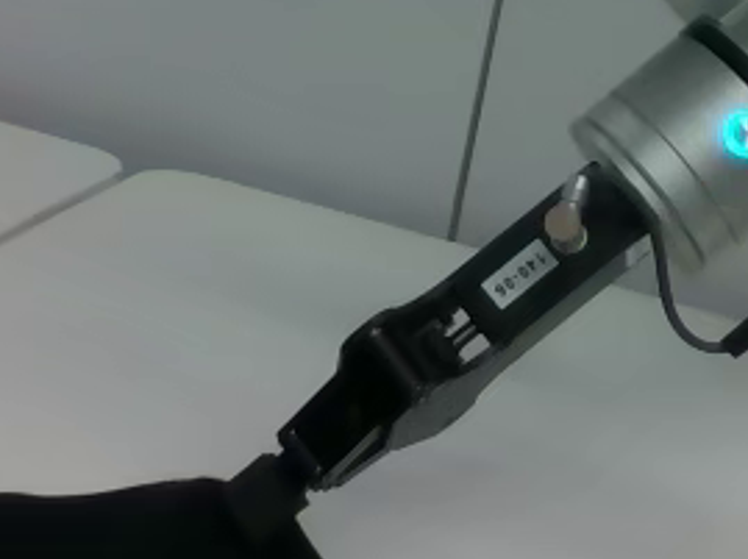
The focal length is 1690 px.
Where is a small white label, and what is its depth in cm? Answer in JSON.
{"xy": [535, 262], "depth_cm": 48.3}
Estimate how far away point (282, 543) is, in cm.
49.7
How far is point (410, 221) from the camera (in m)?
0.886
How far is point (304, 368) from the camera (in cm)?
66.9
